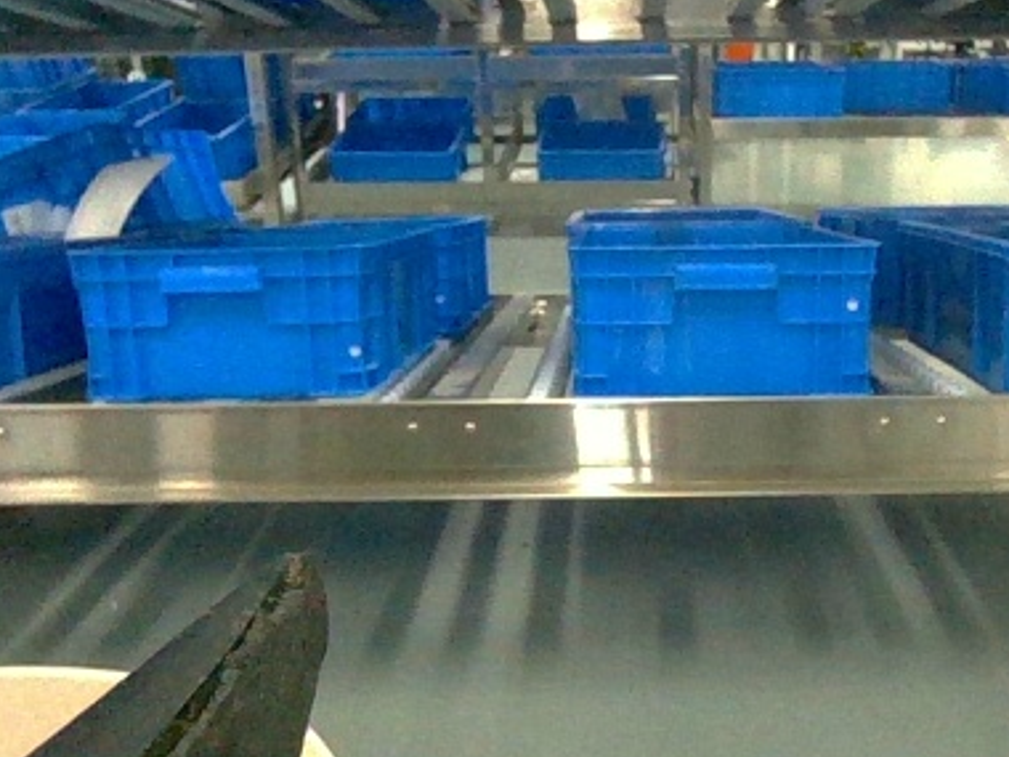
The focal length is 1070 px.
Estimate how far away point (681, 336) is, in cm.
111.4
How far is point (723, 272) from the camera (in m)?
1.088
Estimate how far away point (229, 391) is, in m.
1.211
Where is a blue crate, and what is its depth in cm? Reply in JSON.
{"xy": [689, 306], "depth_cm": 110.6}
